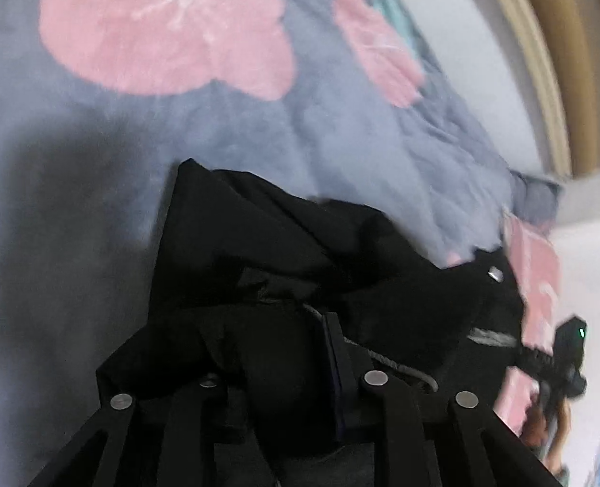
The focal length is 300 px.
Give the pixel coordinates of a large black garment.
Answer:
(283, 253)

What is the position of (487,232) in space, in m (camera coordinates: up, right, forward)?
(0.027, 0.449, 0.607)

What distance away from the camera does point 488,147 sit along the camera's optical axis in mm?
630

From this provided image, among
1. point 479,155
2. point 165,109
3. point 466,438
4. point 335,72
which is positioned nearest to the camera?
point 466,438

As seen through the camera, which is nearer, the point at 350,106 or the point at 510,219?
the point at 350,106

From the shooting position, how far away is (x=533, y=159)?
72.5cm

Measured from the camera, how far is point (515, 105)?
0.569m

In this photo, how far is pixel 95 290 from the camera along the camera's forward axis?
13.2 cm

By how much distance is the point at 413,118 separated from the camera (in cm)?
42.1

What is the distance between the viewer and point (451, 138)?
1.654 ft

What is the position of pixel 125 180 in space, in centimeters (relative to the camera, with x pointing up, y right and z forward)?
(3.7, -10.2, 15.0)

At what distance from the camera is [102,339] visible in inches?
5.14

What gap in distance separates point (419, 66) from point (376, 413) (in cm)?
58.3

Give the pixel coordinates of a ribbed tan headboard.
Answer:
[590,38]

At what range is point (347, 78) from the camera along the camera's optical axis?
1.015 feet

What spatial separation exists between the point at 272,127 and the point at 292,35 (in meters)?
0.122

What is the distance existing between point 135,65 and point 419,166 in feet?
1.297

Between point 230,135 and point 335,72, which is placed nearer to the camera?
point 230,135

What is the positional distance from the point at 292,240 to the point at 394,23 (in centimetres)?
48.8
